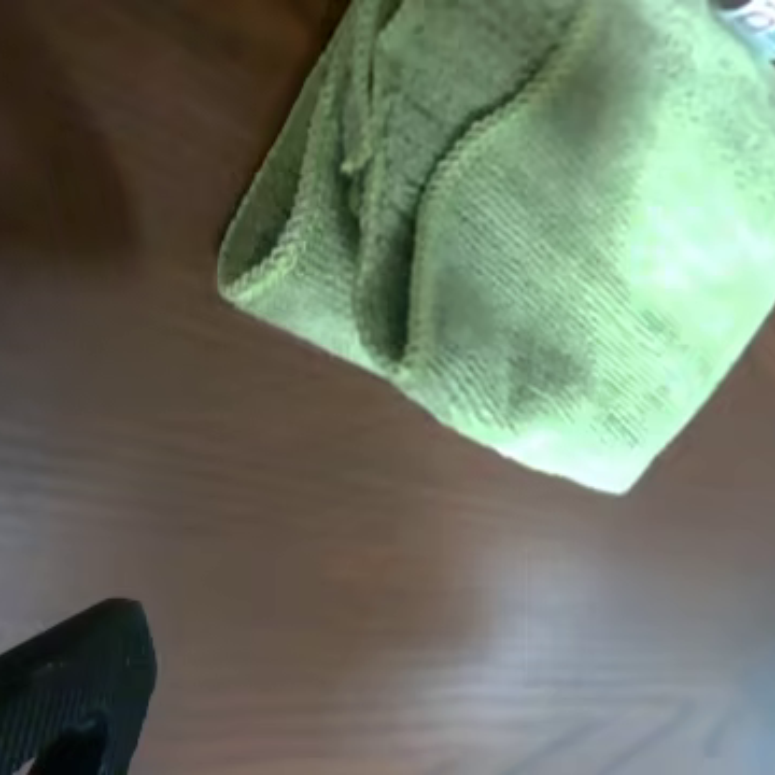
Q1. What move in the plane perpendicular to the gripper's axis makes the tool tip face the cloth near x=537, y=205 head-on? Reply in plain English.
A1. 1.6 centimetres to the right and 4.1 centimetres up, roughly.

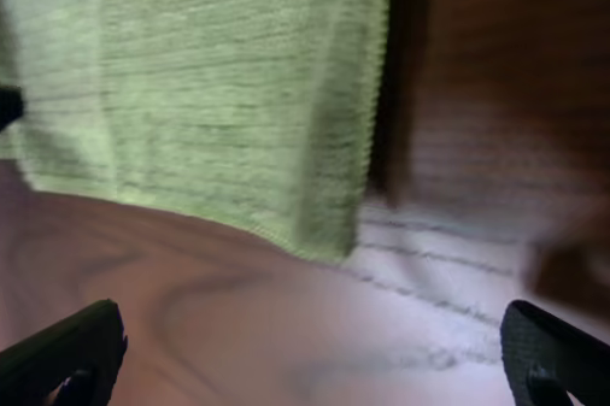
Q2. What move in the plane perpendicular to the gripper's axis makes the tool tip face the cloth near x=195, y=75 head-on? Reply in plain English.
A2. 4.4 centimetres to the left and 4.7 centimetres up, roughly.

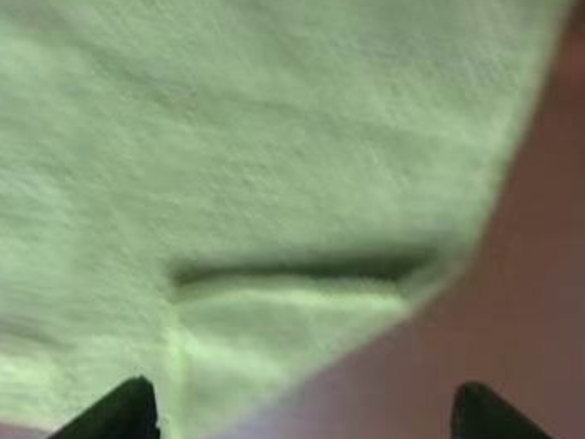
Q3. What move in the plane perpendicular to the gripper's axis makes the tool tip face the cloth near x=147, y=136 head-on? Reply in plain English.
A3. 5.5 centimetres to the left and 2.0 centimetres up, roughly.

